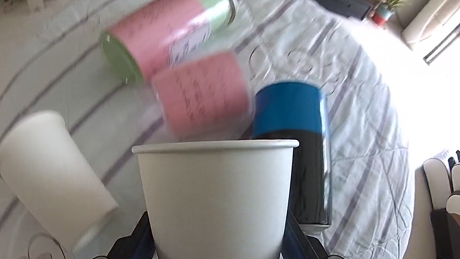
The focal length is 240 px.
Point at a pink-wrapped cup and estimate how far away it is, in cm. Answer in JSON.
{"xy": [202, 95], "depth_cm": 16.4}
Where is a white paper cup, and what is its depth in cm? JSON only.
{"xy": [215, 199], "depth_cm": 7.5}
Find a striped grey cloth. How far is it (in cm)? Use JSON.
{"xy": [281, 35], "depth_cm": 26.2}
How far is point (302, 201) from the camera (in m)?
0.14
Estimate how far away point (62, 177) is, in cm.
12.7
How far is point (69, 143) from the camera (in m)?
0.15
